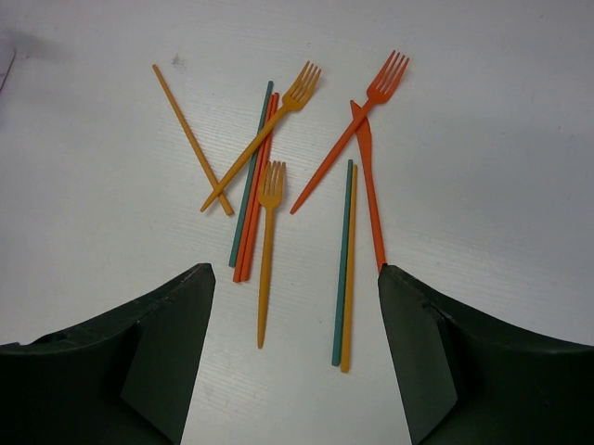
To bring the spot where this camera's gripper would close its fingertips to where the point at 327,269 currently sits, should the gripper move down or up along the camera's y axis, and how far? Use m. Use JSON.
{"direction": "down", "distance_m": 0.024}

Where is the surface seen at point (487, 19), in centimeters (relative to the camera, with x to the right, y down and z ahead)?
(18.0, -18.6, 33.5)

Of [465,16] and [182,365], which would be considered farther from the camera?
[465,16]

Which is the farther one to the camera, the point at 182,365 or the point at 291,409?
the point at 291,409

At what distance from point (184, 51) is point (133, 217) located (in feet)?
0.604

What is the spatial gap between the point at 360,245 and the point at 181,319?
0.242 metres

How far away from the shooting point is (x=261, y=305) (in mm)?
339

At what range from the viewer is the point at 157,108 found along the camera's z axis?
38.5 cm

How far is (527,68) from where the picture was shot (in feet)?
1.063

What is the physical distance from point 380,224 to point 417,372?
23.7cm

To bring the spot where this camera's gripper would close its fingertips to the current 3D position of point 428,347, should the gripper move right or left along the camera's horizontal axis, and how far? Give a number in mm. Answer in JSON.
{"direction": "right", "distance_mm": 34}

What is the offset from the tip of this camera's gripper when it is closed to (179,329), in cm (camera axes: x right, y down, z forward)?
(-3.4, 1.2, -4.1)

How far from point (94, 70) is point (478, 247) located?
437mm

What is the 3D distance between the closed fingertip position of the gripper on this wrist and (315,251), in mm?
192

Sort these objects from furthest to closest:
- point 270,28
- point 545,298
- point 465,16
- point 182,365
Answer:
point 270,28, point 465,16, point 545,298, point 182,365

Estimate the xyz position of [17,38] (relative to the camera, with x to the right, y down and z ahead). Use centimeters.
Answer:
(-32.7, -21.6, 42.7)

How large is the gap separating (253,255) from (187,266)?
0.069 m

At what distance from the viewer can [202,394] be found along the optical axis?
343 millimetres

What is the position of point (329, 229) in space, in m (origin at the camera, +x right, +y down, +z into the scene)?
(0.034, 0.008, 0.339)

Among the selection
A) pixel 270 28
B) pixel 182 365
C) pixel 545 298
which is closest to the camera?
pixel 182 365

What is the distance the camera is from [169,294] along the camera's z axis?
0.349 ft

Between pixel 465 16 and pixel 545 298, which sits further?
pixel 465 16

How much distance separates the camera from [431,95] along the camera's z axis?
33.6 centimetres

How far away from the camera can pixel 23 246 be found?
39.6 centimetres

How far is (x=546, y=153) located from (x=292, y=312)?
0.264 meters

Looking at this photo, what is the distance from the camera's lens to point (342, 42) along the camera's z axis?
1.171ft

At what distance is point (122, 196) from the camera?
38.1 cm
